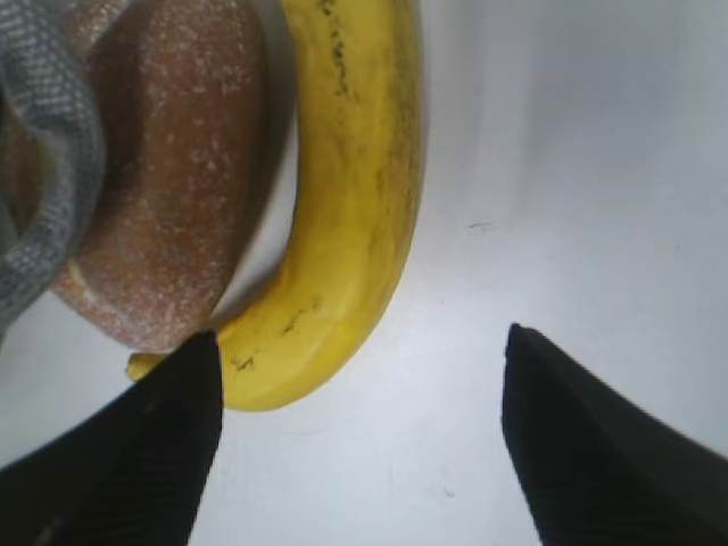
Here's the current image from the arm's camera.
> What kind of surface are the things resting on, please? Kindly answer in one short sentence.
They are resting on a plain, pale, whitish surface.
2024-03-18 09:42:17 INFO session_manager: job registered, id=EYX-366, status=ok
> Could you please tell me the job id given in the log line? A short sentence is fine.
The job id is EYX-366.
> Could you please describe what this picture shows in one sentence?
A yellow banana lies beside a rounded brown object and a grey fabric strap on a pale surface, with two dark gripper fingers at the bottom of the view.
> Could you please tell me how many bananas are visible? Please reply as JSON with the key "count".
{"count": 1}
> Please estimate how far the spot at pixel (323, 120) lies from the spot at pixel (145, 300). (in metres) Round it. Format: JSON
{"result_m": 0.08}
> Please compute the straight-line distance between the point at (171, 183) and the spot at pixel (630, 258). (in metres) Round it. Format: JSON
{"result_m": 0.16}
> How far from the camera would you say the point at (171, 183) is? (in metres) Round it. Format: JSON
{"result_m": 0.17}
